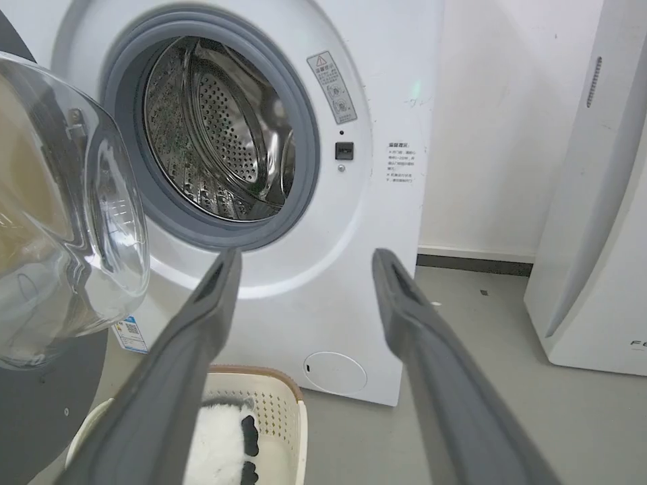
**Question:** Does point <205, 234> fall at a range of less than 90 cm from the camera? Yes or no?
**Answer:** yes

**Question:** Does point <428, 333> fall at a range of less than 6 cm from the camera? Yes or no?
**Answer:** no

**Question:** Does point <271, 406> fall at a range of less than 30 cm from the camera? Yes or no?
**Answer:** no

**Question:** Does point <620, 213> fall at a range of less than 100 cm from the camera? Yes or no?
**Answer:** yes

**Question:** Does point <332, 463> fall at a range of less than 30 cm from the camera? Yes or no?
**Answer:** no

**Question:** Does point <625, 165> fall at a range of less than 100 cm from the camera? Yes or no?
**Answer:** yes

